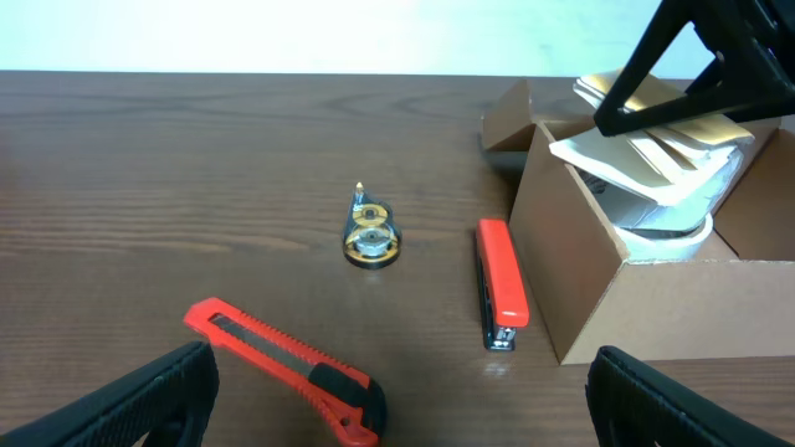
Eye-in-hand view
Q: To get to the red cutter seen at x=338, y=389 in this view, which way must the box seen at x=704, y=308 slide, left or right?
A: left
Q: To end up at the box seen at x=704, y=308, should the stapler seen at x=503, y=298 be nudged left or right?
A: right
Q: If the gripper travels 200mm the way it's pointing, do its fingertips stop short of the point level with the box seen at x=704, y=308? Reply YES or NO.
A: NO
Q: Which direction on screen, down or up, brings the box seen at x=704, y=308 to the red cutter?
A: down
